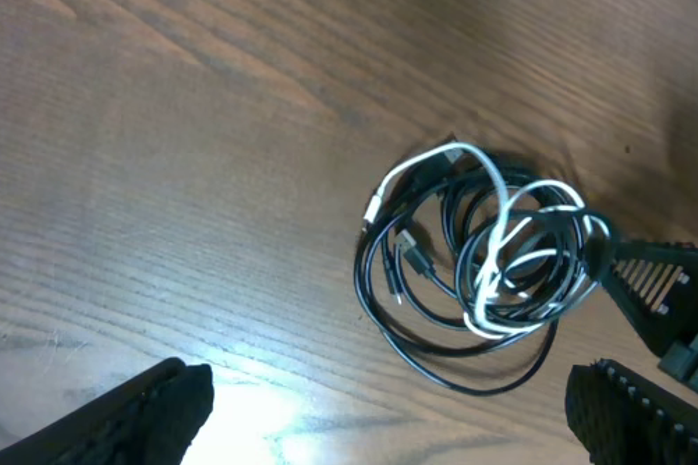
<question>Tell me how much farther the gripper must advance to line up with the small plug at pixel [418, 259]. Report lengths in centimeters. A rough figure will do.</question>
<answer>20 cm</answer>
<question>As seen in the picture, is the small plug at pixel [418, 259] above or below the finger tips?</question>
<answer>above</answer>
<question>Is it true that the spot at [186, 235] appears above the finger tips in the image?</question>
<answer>yes</answer>
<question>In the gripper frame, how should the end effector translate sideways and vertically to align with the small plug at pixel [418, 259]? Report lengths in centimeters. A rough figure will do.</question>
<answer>2 cm right, then 9 cm down</answer>
